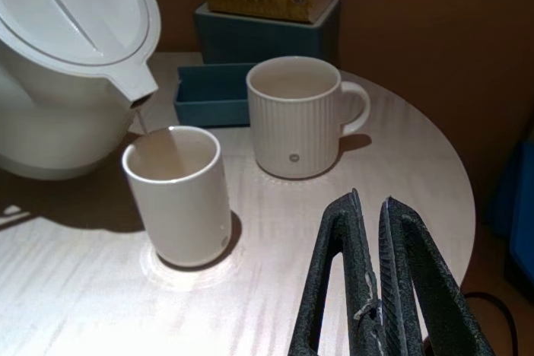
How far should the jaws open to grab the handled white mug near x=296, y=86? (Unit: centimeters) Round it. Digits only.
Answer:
12
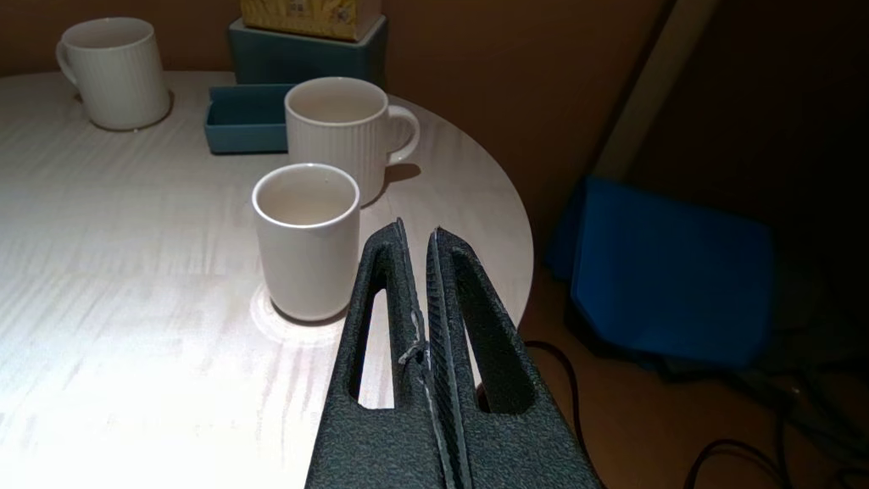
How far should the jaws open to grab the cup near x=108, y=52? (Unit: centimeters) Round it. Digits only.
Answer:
9
